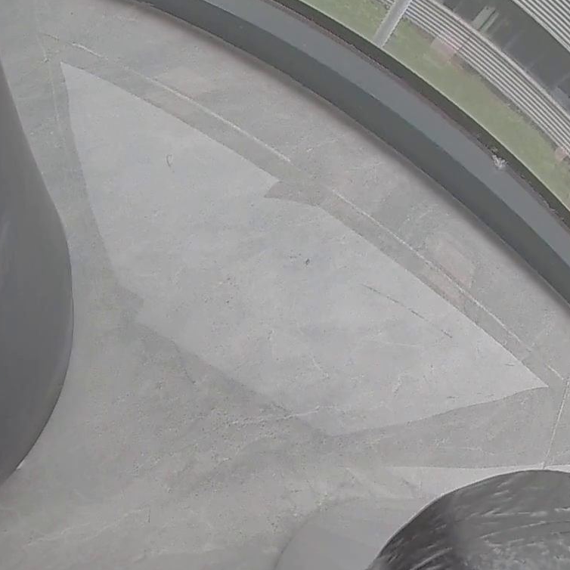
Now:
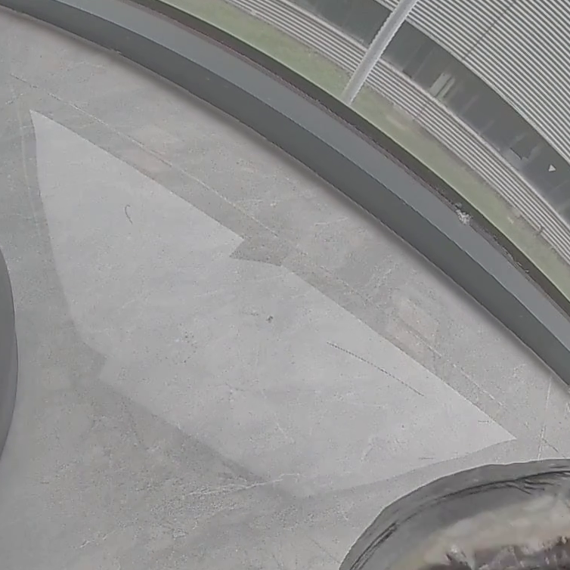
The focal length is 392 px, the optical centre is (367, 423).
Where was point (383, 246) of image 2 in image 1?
[418, 190]
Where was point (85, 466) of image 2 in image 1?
[139, 398]
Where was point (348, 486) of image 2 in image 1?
[377, 419]
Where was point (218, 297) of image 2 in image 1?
[258, 241]
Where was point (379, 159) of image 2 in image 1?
[414, 104]
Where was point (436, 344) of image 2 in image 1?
[467, 288]
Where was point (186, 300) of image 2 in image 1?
[228, 244]
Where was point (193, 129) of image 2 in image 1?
[228, 78]
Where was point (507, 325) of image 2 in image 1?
[539, 272]
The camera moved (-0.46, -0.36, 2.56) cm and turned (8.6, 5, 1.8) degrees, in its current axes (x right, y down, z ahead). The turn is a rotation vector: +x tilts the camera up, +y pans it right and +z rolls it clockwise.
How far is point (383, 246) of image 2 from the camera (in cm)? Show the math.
Match in image 1: (418, 190)
Lens distortion: too large to triangulate
Estimated depth: about 42.1 cm
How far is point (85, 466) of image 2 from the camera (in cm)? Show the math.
Match in image 1: (139, 398)
Lens distortion: too large to triangulate
Estimated depth: about 24.6 cm
